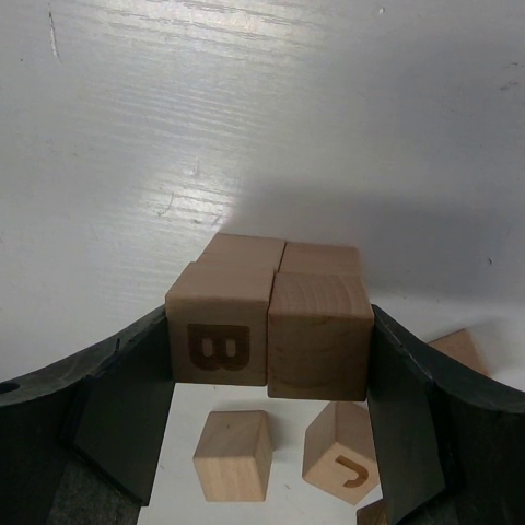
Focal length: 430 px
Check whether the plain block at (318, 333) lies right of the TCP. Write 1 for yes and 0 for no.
1
